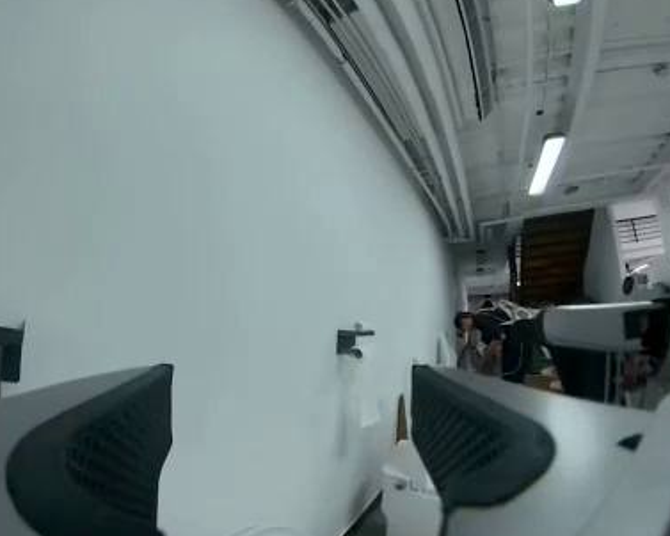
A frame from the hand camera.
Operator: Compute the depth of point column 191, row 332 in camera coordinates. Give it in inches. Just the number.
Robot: 20.5
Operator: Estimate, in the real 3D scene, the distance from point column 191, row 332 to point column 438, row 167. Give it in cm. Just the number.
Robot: 243.2
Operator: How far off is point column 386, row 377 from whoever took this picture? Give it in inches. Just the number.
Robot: 60.9
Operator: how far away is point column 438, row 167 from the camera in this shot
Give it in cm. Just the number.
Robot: 232.1
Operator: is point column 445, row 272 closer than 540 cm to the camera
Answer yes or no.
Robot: yes
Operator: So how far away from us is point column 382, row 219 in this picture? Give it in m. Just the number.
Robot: 1.680
